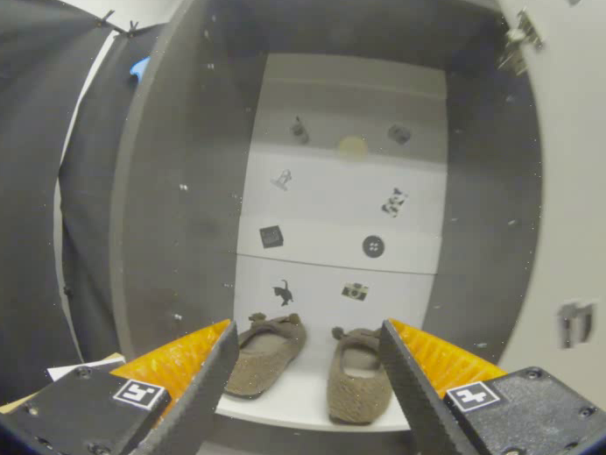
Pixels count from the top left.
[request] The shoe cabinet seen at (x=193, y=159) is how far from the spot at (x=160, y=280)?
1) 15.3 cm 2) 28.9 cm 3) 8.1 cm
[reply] 1) 15.3 cm
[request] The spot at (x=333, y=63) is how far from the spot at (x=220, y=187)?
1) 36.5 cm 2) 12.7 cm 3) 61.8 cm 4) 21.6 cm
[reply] 1) 36.5 cm
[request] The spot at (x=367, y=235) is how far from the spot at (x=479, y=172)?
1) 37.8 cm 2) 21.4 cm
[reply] 2) 21.4 cm
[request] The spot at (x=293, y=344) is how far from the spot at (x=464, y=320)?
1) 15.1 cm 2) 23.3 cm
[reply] 2) 23.3 cm
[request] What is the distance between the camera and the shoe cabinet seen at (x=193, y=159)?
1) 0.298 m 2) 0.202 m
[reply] 1) 0.298 m
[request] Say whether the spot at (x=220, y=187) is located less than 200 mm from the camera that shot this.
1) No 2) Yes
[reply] 1) No
